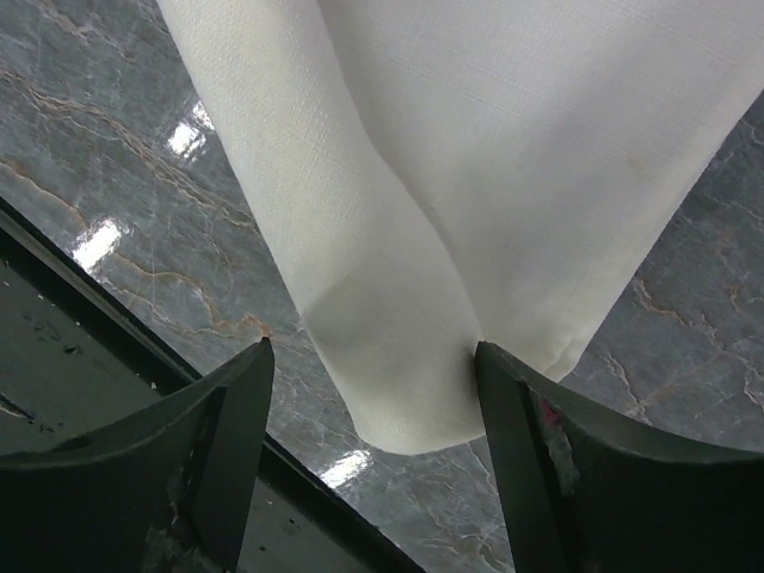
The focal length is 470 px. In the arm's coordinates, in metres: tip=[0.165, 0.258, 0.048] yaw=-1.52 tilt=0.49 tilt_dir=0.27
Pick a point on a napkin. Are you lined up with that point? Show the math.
Napkin: pixel (503, 143)
Going straight down, the gripper lands at: (373, 352)
Error right in the picture ≈ 0.039 m
Error up in the picture ≈ 0.061 m
Picture right, in the arm's axes = (cos(yaw), sin(yaw)) = (cos(-1.52), sin(-1.52)) = (0.051, -0.999)
Picture up, in the arm's axes = (-sin(yaw), cos(yaw)) = (0.999, 0.051)
Move = error right * picture right + error up * picture up = 0.039 * (0.051, -0.999) + 0.061 * (0.999, 0.051) = (0.063, -0.036) m
New position = tip + move = (0.165, 0.258) + (0.063, -0.036) = (0.228, 0.222) m
Length of the move = sqrt(0.063^2 + (-0.036)^2) = 0.073 m
Lined up (within 0.02 m)? 0.073 >= 0.02, so no
